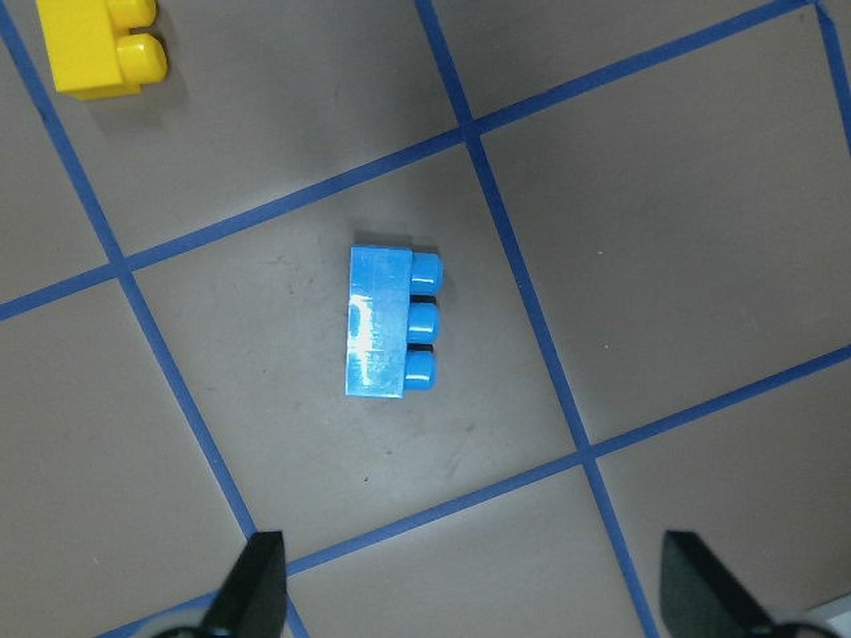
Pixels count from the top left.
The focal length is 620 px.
[request] What lateral offset separates the block at (x=391, y=322) from the gripper's fingertips, in millimeters?
[reply] I'd say 37 mm to the left.
[request] If the hand keeps moving straight where it points, how far until the fingertips are level with the block at (x=391, y=322), in millimeters?
[reply] Roughly 226 mm.
[request] Do the fingers need to come up or go down in the wrist cam's view to aim at the block at (x=391, y=322)?
[reply] Up, in its own frame.
